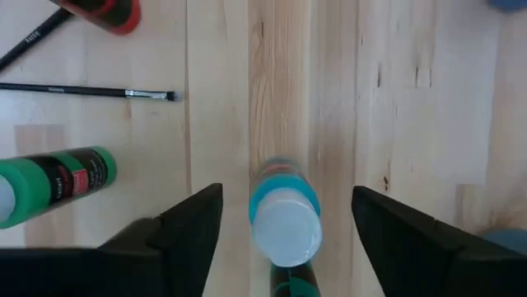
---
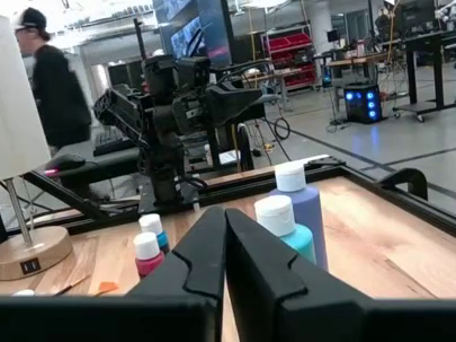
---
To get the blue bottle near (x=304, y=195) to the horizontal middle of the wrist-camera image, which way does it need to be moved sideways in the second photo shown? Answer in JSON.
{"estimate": "left"}
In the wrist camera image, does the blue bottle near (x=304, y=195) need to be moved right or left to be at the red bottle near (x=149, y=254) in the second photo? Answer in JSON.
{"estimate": "left"}
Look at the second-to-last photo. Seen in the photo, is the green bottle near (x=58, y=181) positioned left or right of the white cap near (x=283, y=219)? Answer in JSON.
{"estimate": "left"}
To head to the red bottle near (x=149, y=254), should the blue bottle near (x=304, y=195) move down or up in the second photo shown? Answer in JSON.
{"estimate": "down"}
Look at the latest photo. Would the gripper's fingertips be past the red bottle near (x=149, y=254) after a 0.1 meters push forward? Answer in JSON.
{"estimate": false}
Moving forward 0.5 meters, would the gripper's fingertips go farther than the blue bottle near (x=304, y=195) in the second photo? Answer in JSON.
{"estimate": true}
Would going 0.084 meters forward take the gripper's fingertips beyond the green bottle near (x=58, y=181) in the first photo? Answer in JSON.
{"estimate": true}
